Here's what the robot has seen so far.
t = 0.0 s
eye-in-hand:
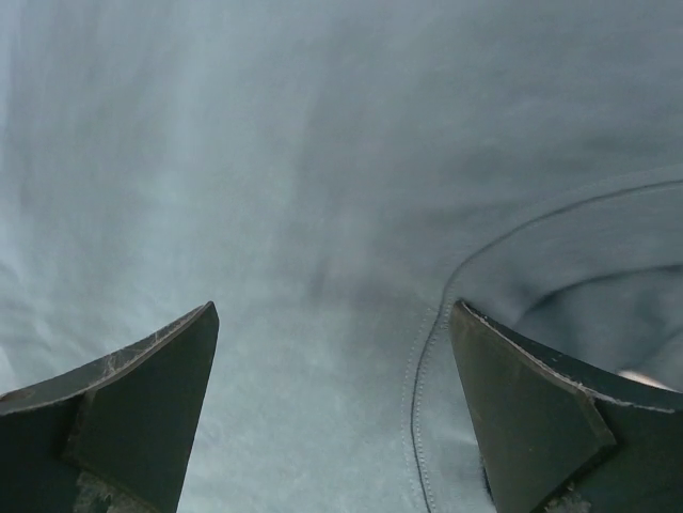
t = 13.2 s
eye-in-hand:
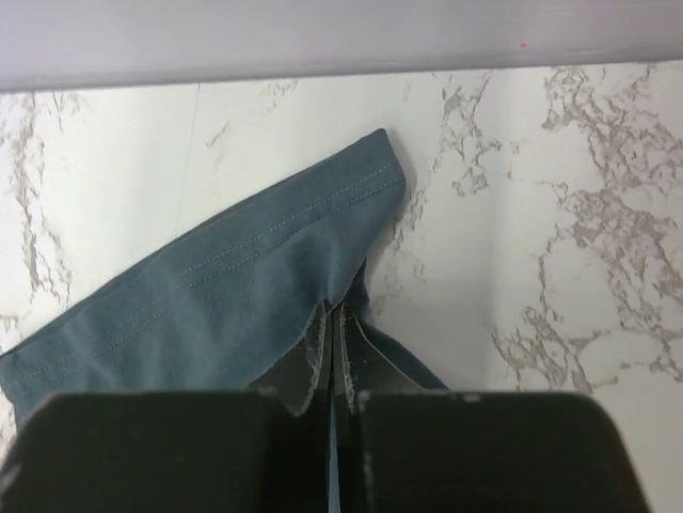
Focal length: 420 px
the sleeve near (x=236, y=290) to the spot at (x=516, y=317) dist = 104 mm
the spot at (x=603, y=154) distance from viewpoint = 141 mm
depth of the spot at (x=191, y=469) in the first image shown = 230 mm
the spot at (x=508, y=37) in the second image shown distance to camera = 144 mm
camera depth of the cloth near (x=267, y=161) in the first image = 191 mm
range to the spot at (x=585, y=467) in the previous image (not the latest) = 70 mm
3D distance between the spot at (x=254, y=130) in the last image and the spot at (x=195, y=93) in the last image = 38 mm
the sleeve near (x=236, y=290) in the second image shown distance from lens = 166 mm
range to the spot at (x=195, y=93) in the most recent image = 189 mm
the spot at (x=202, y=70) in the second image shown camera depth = 187 mm
